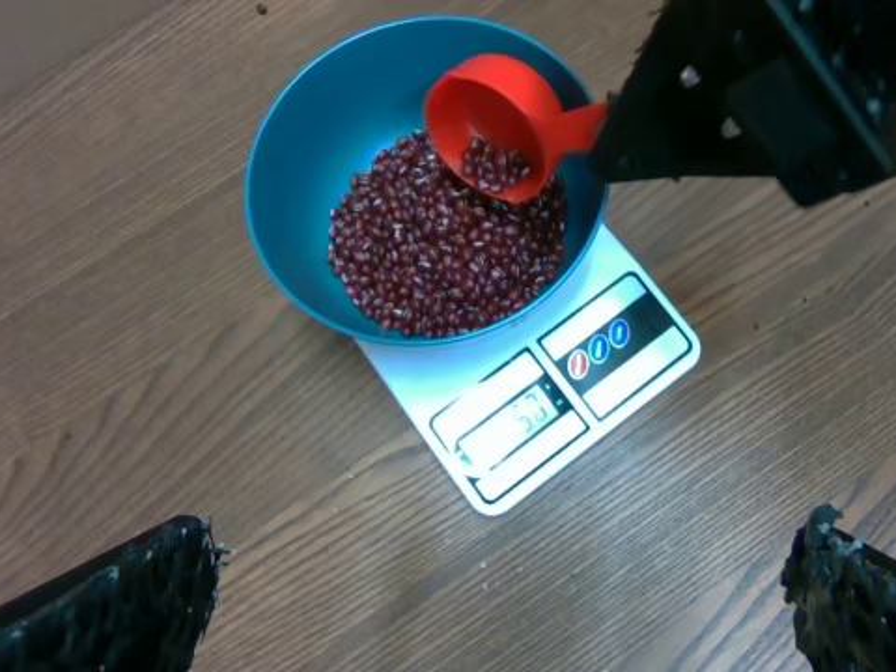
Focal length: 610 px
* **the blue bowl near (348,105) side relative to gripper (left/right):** left
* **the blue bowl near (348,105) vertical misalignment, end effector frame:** up 4.2 cm
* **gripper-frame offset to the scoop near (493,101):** left 0.7 cm, up 4.9 cm and forward 20.1 cm
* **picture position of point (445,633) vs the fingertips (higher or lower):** lower
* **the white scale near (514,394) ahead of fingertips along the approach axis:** 21.1 cm
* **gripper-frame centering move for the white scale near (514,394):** right 0.2 cm and down 10.0 cm
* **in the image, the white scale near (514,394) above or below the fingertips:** above
